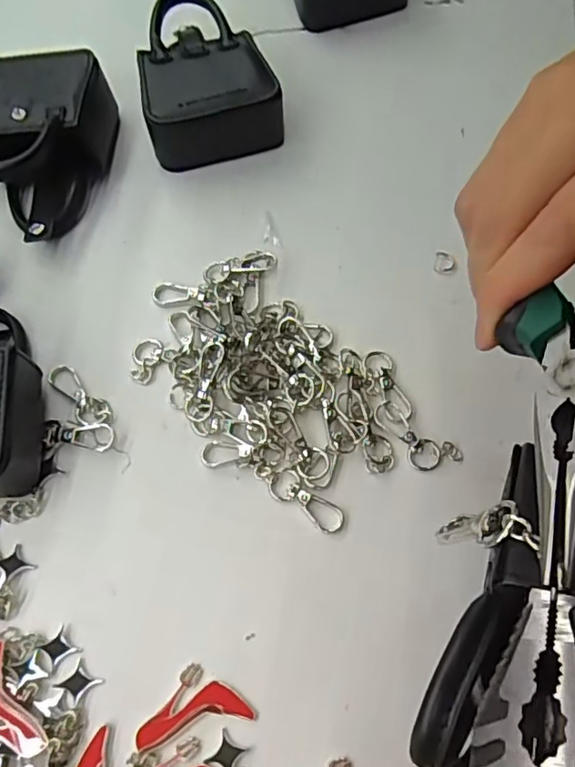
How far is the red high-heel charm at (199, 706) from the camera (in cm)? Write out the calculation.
Edge pixels: (135, 744), (253, 709)
True size: about 5.1 cm
Size in pixels = sqrt((253 - 135)^2 + (744 - 709)^2) = 123 px
Focal length: about 580 px
Depth = focal length * true size / size in pixels = 580 * 5.1 / 123 = 24.0 cm
